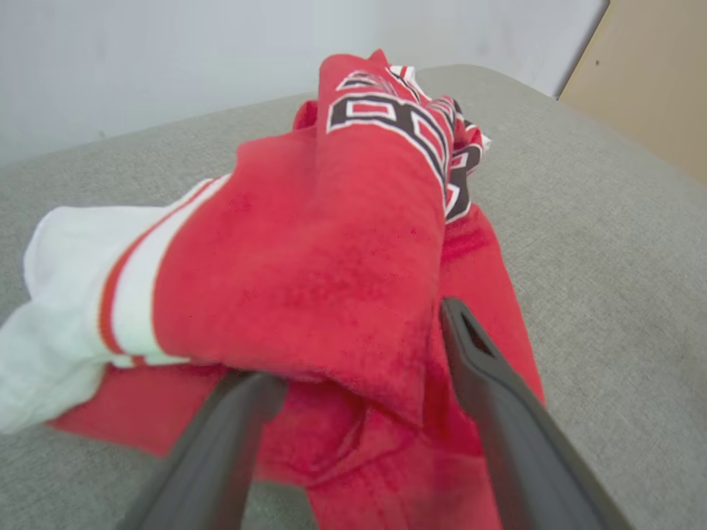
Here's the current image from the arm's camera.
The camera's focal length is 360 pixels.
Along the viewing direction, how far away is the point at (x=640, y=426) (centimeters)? around 17.0 centimeters
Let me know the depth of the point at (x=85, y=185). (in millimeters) around 219 millimeters
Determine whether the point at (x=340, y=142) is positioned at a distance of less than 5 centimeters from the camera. no
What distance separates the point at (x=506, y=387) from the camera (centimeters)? around 7.2 centimeters
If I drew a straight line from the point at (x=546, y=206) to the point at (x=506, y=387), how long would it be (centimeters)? around 25.1 centimeters
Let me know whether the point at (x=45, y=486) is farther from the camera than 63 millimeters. yes
